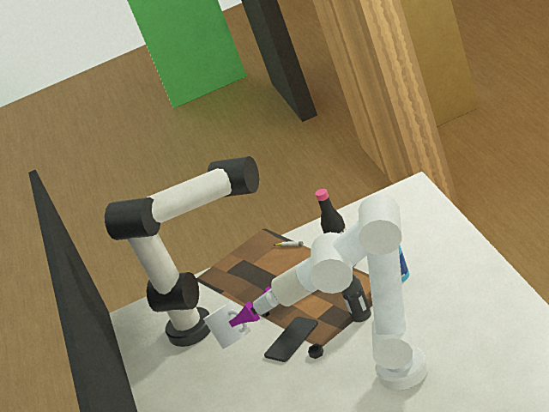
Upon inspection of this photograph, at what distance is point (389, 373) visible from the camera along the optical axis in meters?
2.526

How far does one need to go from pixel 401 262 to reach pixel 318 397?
434 mm

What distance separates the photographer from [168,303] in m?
2.856

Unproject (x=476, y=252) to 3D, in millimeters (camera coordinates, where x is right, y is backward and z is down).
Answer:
(506, -2846, 117)

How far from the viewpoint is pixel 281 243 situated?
10.303ft

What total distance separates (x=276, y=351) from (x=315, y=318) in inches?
5.51

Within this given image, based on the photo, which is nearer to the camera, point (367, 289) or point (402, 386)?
point (402, 386)

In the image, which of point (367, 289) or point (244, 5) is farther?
point (244, 5)

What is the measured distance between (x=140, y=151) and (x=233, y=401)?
136.27 inches

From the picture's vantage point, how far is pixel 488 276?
2.752 m

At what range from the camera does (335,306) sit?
2.848 meters

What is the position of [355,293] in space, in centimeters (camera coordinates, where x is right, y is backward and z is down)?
(19.4, -272.0, 20.9)

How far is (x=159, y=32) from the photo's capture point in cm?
608.7

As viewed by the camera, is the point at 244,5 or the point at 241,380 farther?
the point at 244,5

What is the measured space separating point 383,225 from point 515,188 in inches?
96.04

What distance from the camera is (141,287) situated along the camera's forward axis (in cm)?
490.6

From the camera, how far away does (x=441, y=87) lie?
5.126 m
